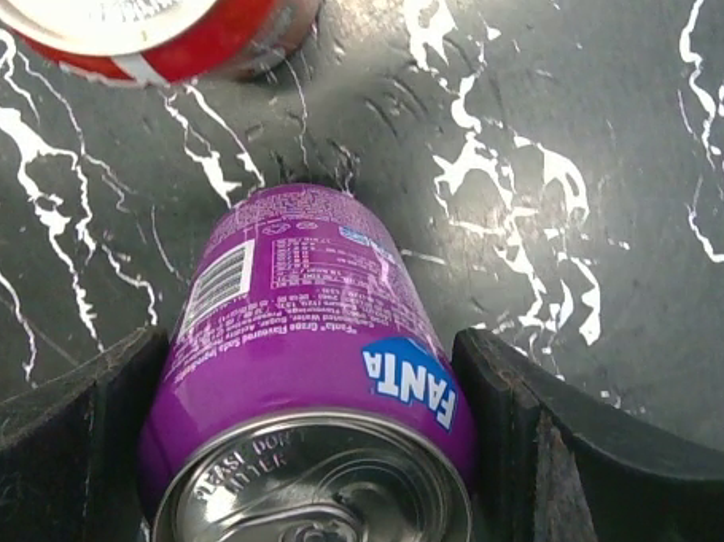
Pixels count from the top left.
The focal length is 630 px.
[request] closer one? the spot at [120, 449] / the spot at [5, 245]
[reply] the spot at [120, 449]
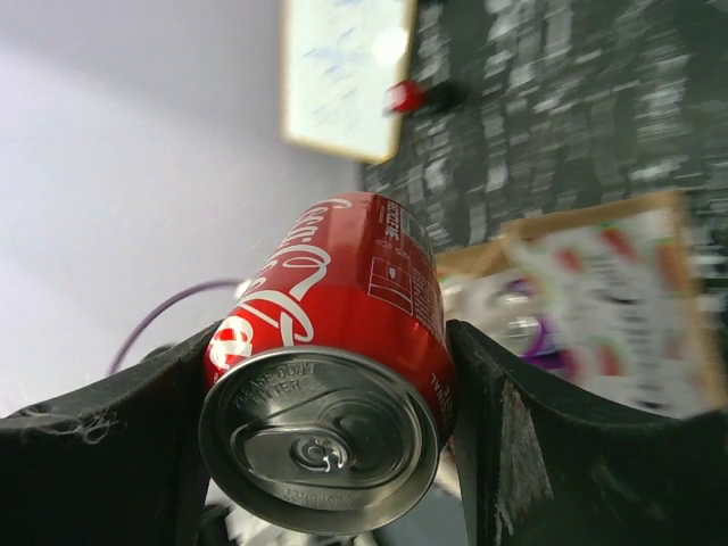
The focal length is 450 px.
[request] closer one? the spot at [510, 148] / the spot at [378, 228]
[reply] the spot at [378, 228]
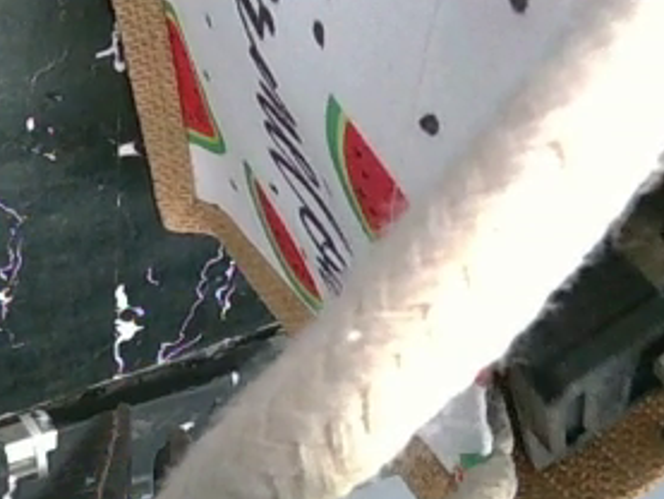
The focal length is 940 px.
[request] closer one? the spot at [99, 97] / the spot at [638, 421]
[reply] the spot at [638, 421]
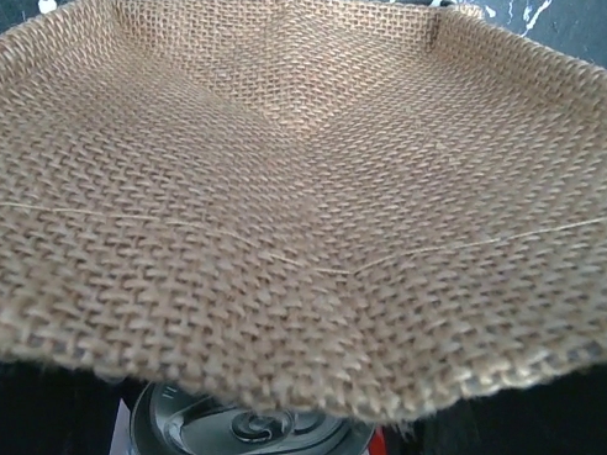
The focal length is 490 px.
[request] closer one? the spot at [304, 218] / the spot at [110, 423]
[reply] the spot at [110, 423]
